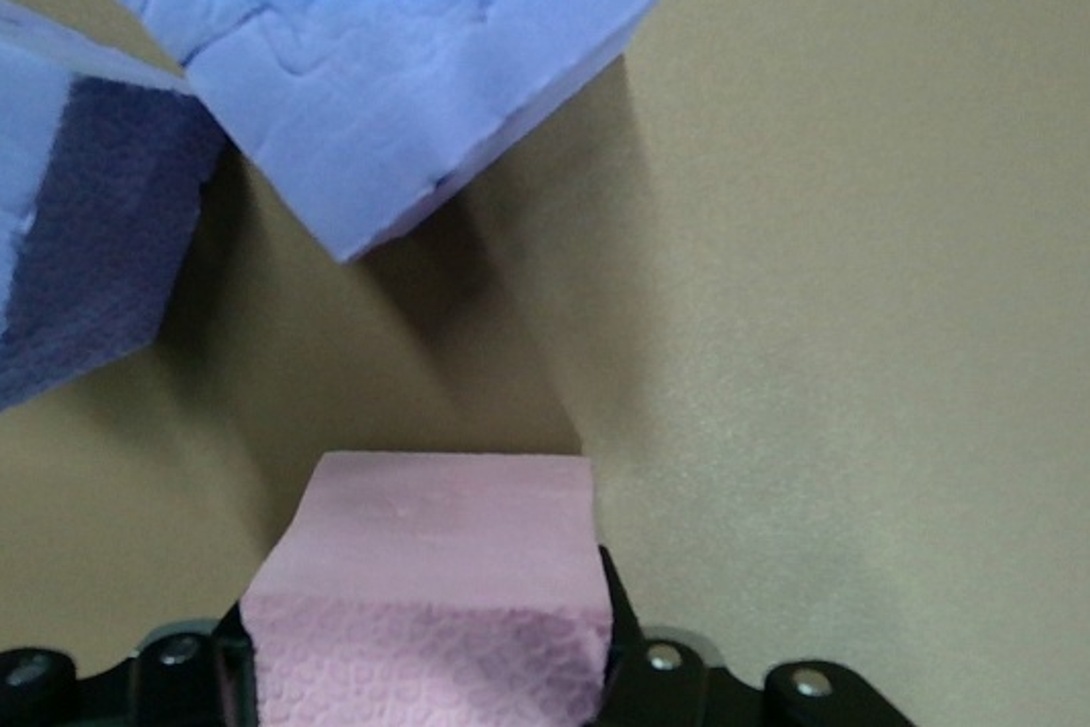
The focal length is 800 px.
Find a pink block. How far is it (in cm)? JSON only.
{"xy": [427, 613], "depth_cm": 11.5}
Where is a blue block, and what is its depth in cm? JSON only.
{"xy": [21, 168], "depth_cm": 11.5}
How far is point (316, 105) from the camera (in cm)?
11.0
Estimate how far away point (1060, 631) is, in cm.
18.1
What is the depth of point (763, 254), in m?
0.169
